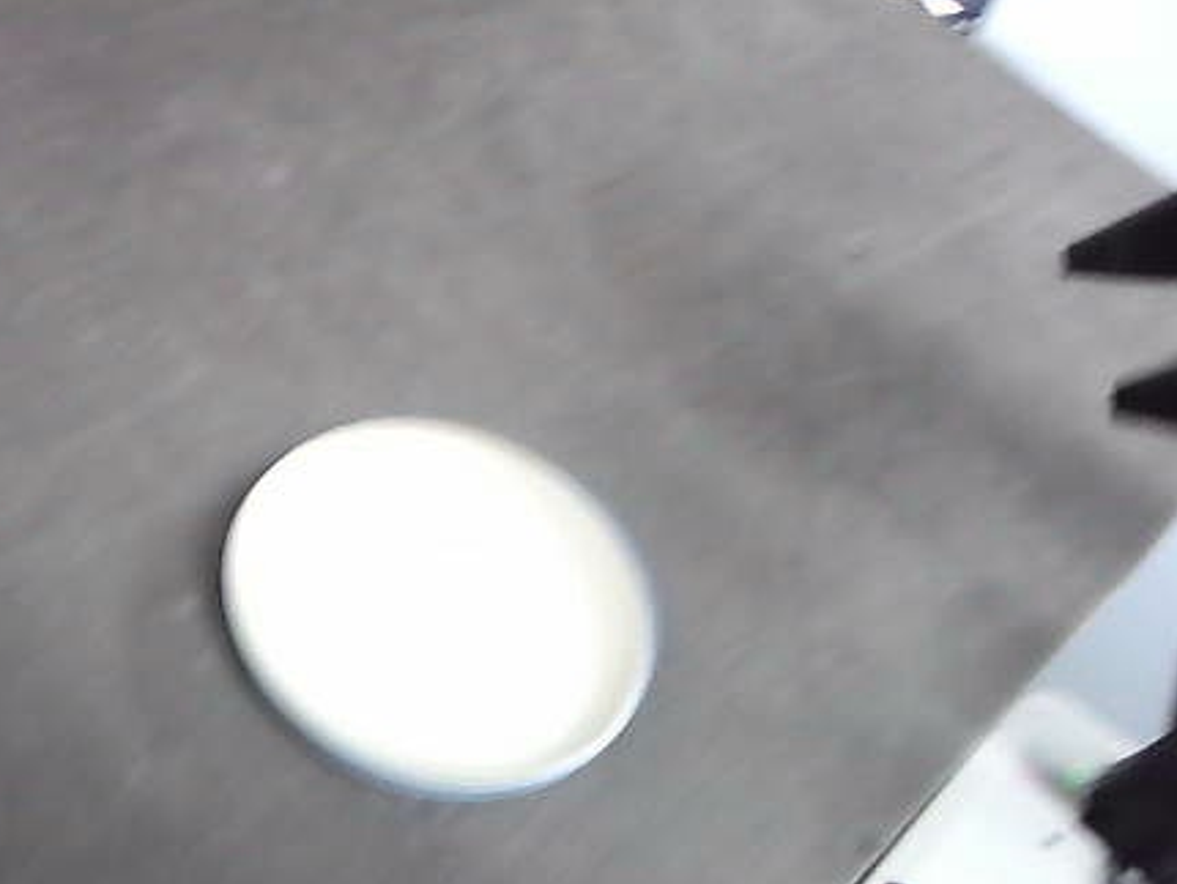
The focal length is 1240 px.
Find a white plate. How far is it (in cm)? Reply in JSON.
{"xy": [439, 606], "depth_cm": 59.8}
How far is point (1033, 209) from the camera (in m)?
0.859
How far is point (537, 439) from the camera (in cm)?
68.1
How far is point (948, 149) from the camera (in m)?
0.877
